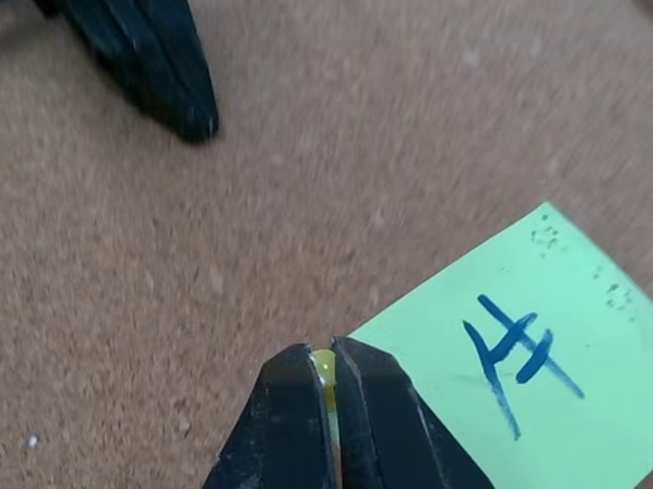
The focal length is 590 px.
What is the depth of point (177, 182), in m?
0.170
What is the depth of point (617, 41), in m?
0.218
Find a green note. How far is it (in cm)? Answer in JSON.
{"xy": [584, 410], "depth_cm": 11.5}
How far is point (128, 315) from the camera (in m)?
0.146
